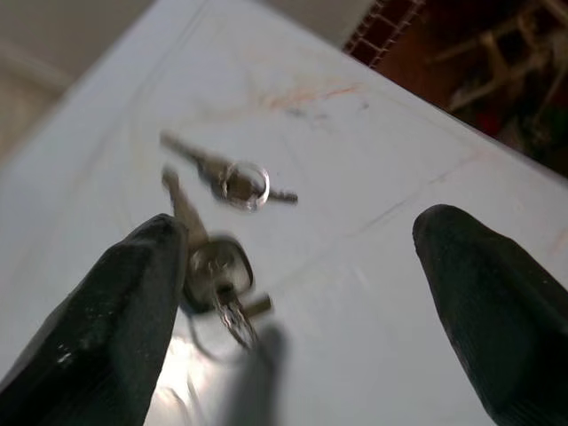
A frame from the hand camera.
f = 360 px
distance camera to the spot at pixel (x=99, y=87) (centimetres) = 18.9
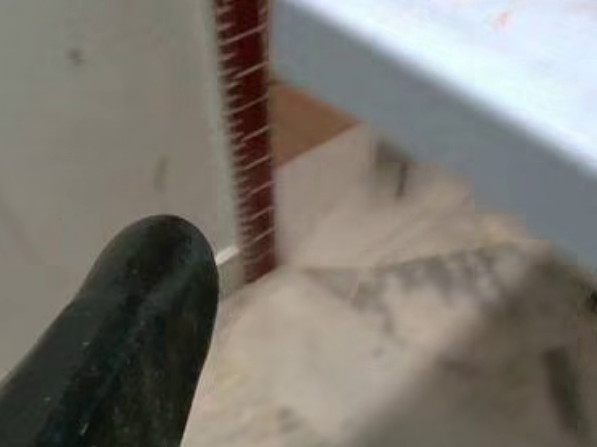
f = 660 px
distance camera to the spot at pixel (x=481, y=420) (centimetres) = 85.9
